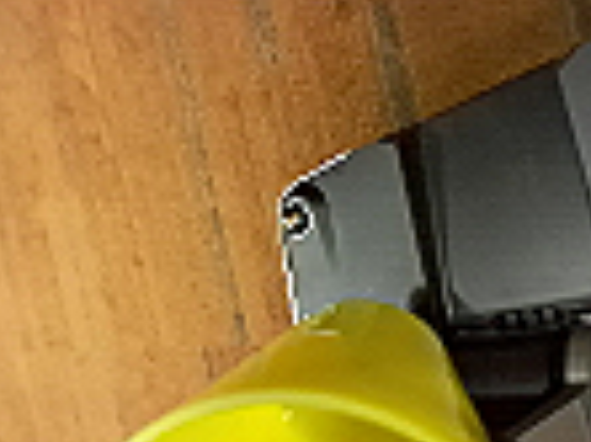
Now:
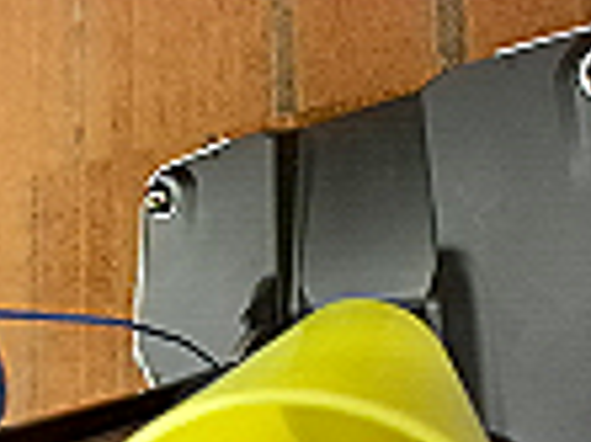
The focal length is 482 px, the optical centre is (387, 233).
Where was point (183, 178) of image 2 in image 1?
[311, 194]
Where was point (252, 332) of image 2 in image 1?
hidden
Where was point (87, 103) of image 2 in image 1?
[194, 119]
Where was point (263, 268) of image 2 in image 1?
[411, 279]
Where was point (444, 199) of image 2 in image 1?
out of view
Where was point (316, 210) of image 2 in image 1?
[453, 211]
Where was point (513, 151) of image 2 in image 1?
out of view
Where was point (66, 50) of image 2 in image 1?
[164, 72]
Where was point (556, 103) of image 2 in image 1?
out of view
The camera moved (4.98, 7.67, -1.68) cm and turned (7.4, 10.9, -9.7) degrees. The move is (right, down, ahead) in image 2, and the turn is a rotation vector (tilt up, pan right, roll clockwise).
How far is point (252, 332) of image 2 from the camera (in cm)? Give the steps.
Same point in image 1: hidden, so can't triangulate
Depth ≈ 51.9 cm
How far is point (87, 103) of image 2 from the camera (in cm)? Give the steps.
Same point in image 1: (194, 119)
Lens distortion: small
Corrected for the turn = (194, 119) rotated by (-7.4, -10.9, 9.7) degrees = (104, 134)
Parallax in y = 134 − 103 = 31 px
Pixels from centre = 134 − 233 = -99 px
Depth = (focal length × move down − pixels from centre × move ahead) ÷ parallax = (482 × 7.67 − (-99) × (-1.68)) ÷ 31 = (3696.94 − 166.32) ÷ 31 = 3530.62 ÷ 31 = 113.9 cm
